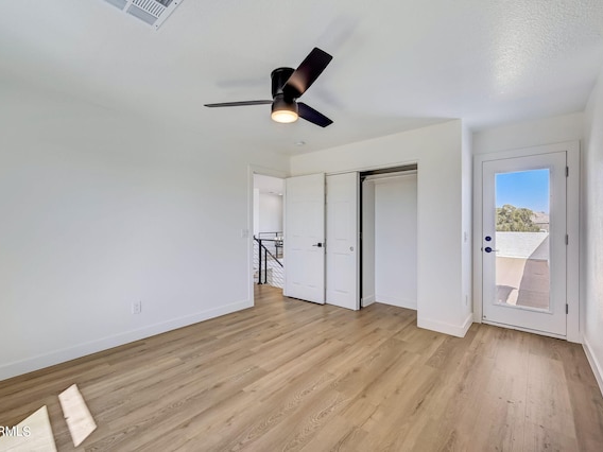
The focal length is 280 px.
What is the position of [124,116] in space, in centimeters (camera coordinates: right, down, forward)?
(-195, -121, 298)

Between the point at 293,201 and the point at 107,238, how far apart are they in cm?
280

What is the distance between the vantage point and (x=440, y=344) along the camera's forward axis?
9.98ft

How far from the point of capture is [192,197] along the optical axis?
3.58 metres

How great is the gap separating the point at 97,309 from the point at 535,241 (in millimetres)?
4935

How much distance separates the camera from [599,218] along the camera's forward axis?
2.36 meters

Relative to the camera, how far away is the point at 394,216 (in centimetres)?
443

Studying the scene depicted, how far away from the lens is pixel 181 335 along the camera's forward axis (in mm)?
3207

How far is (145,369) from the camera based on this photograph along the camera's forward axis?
247 cm

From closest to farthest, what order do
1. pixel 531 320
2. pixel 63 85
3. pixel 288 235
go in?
1. pixel 63 85
2. pixel 531 320
3. pixel 288 235

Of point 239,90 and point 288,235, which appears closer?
point 239,90

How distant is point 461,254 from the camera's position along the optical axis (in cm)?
321

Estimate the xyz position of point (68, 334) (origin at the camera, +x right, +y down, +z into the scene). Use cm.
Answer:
(-226, 105, 260)

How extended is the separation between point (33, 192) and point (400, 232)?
4444mm

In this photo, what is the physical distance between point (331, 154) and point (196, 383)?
11.7 ft

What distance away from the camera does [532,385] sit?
7.54 feet

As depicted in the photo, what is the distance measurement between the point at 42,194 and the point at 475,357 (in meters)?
4.40

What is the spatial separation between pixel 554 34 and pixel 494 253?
8.18 ft

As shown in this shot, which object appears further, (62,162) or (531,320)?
(531,320)

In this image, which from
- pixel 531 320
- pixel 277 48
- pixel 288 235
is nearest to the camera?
pixel 277 48

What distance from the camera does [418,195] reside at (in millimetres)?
3536

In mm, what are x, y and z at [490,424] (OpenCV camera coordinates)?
(1245, 1310, 1853)

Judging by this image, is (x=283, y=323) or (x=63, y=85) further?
(x=283, y=323)
